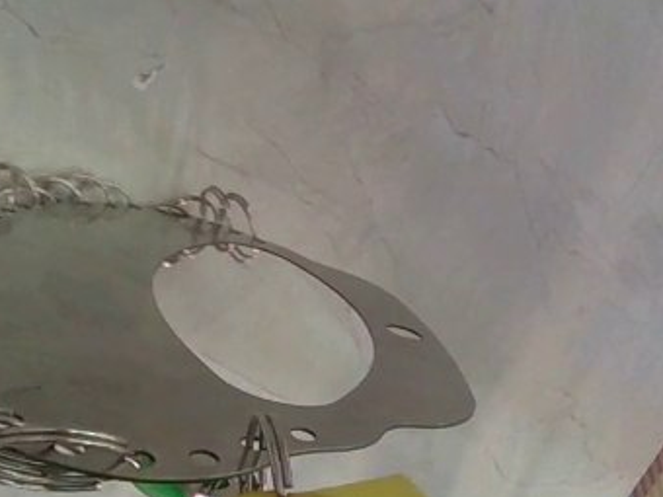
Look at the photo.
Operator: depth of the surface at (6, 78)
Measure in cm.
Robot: 21.3 cm
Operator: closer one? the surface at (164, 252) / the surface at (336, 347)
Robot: the surface at (164, 252)
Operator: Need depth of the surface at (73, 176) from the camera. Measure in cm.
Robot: 23.7 cm
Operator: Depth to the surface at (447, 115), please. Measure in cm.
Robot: 33.6 cm
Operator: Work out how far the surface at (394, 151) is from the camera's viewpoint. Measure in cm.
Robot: 32.4 cm
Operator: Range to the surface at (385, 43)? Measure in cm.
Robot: 29.8 cm
